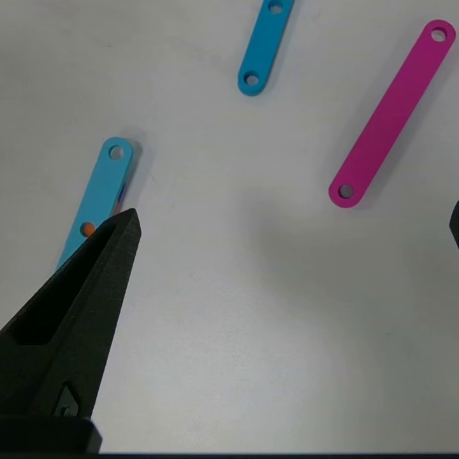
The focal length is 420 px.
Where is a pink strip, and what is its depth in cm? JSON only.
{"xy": [429, 51], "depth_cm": 24.7}
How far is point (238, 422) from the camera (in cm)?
24.1
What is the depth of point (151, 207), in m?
0.26
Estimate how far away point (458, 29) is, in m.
0.26
